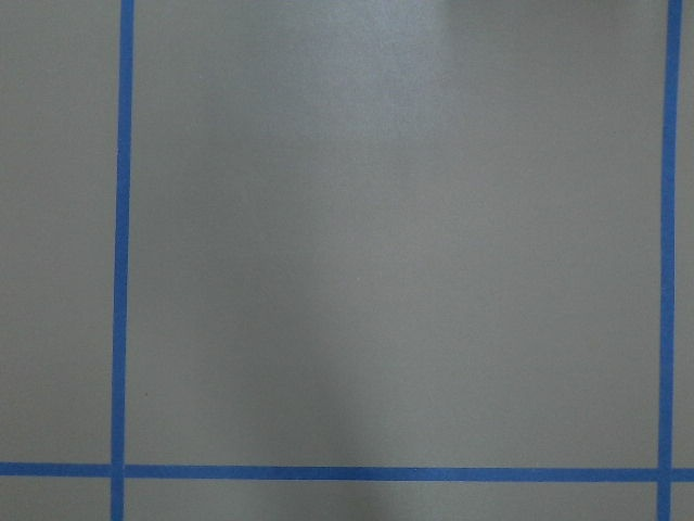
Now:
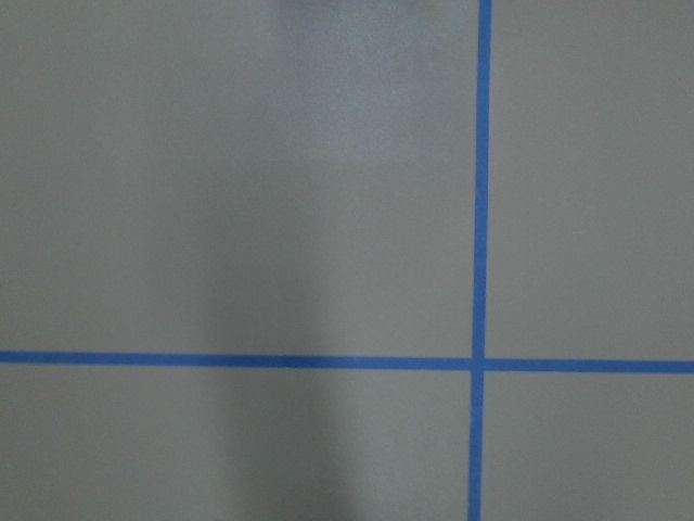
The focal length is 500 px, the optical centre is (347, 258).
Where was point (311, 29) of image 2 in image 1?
[462, 116]
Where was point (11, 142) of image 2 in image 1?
[136, 231]
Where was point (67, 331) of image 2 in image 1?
[198, 437]
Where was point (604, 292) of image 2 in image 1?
out of view
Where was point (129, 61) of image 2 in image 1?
[266, 146]
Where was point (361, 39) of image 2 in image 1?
[515, 128]
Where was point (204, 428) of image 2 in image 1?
out of view
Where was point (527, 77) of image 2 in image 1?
[688, 172]
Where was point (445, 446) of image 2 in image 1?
out of view
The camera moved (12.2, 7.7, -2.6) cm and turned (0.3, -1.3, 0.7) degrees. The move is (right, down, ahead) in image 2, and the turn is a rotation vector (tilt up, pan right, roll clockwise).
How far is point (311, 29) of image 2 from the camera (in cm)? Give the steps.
Match in image 1: (462, 116)
Lens distortion: small
Corrected for the turn = (462, 116) rotated by (-0.3, 1.3, -0.7) degrees = (472, 117)
Parallax in x = 472 - 311 = 161 px
Pixels from centre = 472 - 347 = 125 px
Depth = (focal length · move right - pixels from centre · move ahead) / parallax = (500 · 12.2 - 125 · (-2.6)) / 161 = (6100 - (-325)) / 161 = 6425 / 161 = 39.9 cm
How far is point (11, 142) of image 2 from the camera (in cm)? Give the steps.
Match in image 1: (136, 231)
Lens distortion: small
Corrected for the turn = (136, 231) rotated by (-0.3, 1.3, -0.7) degrees = (149, 236)
Parallax in x = 149 - 11 = 138 px
Pixels from centre = 149 - 347 = -198 px
Depth = (focal length · move right - pixels from centre · move ahead) / parallax = (500 · 12.2 - (-198) · (-2.6)) / 138 = (6100 - 514.8) / 138 = 5585.2 / 138 = 40.5 cm
